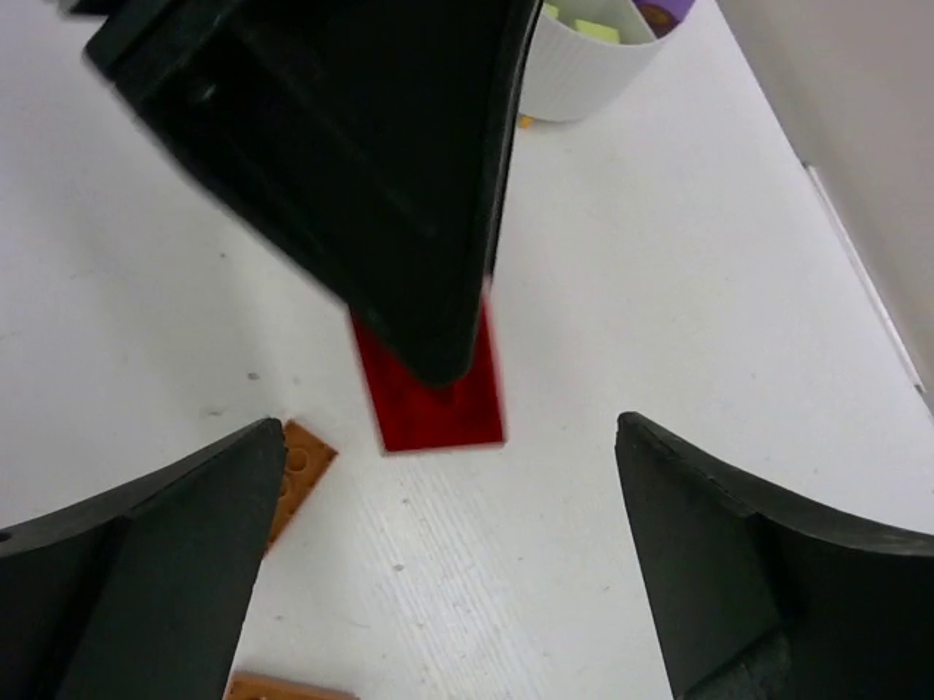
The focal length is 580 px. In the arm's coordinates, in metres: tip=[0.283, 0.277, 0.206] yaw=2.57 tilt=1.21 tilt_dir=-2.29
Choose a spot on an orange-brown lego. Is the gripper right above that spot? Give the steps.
Orange-brown lego: pixel (310, 458)
Where the gripper would land: (449, 428)
Error right in the image ≈ -0.018 m
Error up in the image ≈ 0.012 m, after correcting for the viewing angle (in raw pixels, the point is below the landing spot)
Image right, in the arm's axes = (cos(yaw), sin(yaw)) = (cos(2.57), sin(2.57)) = (-0.841, 0.541)
Image up, in the arm's axes = (-sin(yaw), cos(yaw)) = (-0.541, -0.841)
Move = error right × image right + error up × image up = -0.018 × (-0.841, 0.541) + 0.012 × (-0.541, -0.841) = (0.009, -0.020) m
New position = tip + move = (0.283, 0.277) + (0.009, -0.020) = (0.292, 0.257) m
Length of the move = √(0.009² + (-0.020)²) = 0.022 m
Lined up (within 0.02 m)? 0.022 ≥ 0.02, so no
